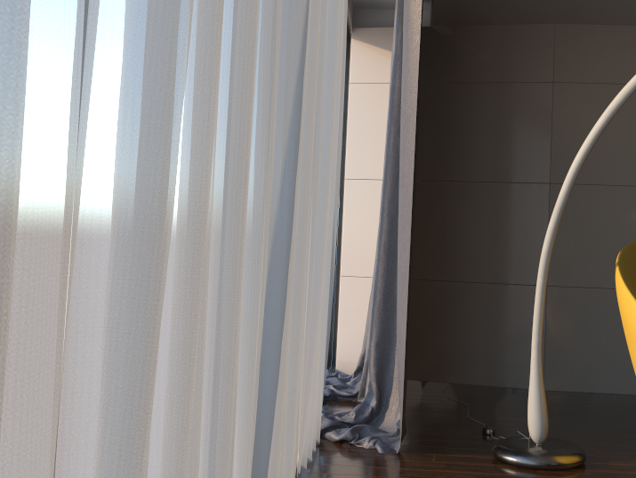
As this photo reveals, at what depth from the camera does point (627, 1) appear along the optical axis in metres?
4.61

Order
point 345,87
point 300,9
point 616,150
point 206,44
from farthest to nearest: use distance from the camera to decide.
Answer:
point 345,87 → point 616,150 → point 300,9 → point 206,44

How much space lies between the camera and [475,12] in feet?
16.6

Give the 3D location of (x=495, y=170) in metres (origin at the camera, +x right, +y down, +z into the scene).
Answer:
(1.22, -0.47, 5.28)

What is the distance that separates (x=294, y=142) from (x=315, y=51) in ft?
1.99

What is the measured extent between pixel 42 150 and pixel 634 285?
10.0 feet

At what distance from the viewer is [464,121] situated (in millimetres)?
5365

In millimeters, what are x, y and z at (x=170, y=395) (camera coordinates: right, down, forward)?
(-192, 205, 1075)

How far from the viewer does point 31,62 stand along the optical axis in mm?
645

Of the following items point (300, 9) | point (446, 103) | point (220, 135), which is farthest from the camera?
point (446, 103)

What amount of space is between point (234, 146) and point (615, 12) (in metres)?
4.26

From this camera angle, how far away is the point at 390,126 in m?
3.86

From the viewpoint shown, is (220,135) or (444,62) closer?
(220,135)

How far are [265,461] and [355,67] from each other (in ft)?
13.6

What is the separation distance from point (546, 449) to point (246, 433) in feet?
6.65

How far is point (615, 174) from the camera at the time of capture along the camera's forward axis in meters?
5.07

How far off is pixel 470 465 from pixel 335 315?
8.44 feet

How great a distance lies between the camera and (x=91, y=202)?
2.76 ft

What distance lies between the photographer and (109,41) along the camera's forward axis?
857 mm

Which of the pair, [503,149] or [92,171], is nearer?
[92,171]

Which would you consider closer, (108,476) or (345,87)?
(108,476)

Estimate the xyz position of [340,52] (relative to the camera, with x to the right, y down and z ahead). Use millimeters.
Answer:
(102, -852, 3562)

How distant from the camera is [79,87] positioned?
29.0 inches
